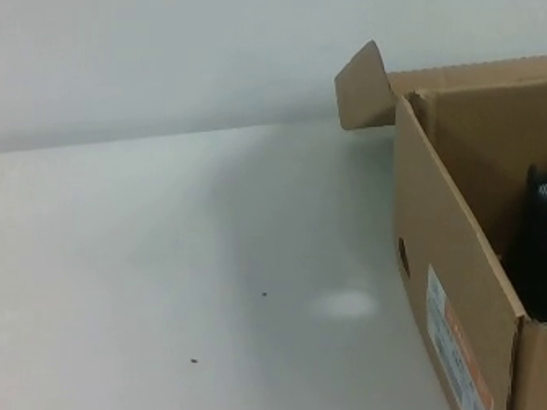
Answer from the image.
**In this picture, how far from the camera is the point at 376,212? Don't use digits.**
Sixty-nine centimetres.

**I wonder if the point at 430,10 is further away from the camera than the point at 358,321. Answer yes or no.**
Yes.

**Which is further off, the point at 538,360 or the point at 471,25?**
The point at 471,25.

